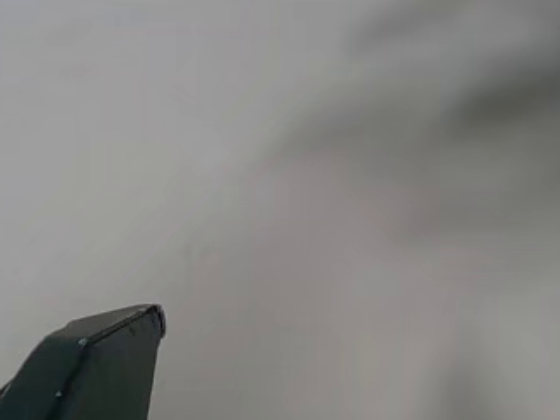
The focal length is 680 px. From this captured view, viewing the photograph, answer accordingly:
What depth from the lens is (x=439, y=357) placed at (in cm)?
16.0

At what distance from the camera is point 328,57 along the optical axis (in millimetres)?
272

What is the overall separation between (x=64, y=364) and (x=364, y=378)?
9.7cm

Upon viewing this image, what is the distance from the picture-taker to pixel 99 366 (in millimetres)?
78

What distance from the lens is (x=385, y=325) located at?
169 mm

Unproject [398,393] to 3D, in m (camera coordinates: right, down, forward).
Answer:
(0.028, 0.043, 0.153)

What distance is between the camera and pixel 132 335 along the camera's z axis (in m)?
0.090

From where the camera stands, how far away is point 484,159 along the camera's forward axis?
0.712 feet

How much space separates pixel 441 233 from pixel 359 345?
4.8 cm

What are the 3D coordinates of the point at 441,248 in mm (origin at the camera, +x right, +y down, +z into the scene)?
(46, 11, 188)

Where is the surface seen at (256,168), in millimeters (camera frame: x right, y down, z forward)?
(-7, -13, 220)

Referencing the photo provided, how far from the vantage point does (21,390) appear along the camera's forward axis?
70mm

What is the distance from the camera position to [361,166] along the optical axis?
0.715 feet

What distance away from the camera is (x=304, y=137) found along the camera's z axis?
0.231 meters

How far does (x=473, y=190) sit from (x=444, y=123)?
0.035 meters
